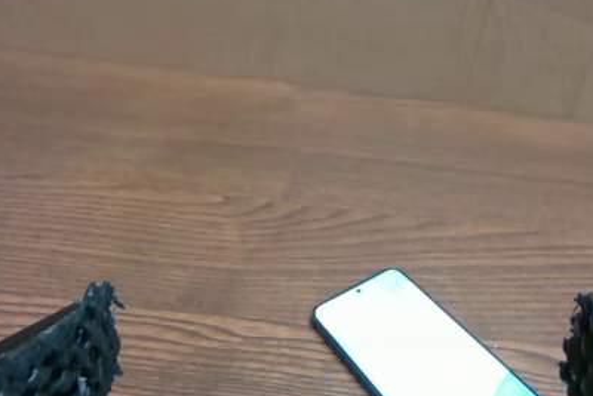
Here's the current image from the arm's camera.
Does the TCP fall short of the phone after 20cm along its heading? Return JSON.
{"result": false}
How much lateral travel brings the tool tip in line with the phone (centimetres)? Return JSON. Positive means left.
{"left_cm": -4.4}
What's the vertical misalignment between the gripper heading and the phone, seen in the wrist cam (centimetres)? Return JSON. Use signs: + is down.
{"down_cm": 15.8}
